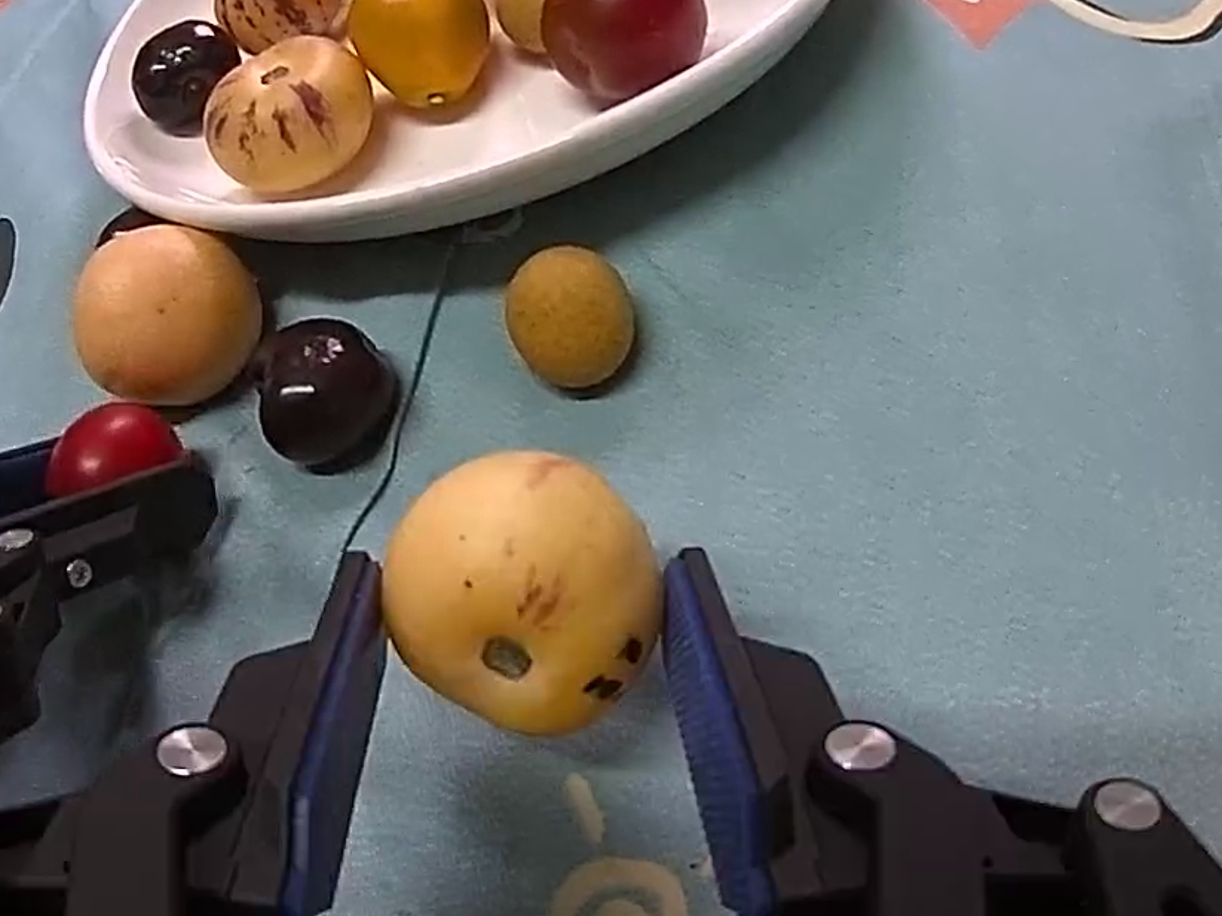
Input: Quick one: depth of the pale yellow fruit near (521, 572)? Don't use digits.
Output: Eleven centimetres
Input: Now find how far the red tomato near (109, 444) is from the pale yellow fruit near (521, 572). Don't use digits.
Output: Eleven centimetres
Input: Would you mind estimating how wide the pale yellow fruit near (521, 572) is? Don't use digits.
Output: Four centimetres
Input: distance from camera to the red tomato near (109, 444)? Don't use digits.
Output: Eighteen centimetres
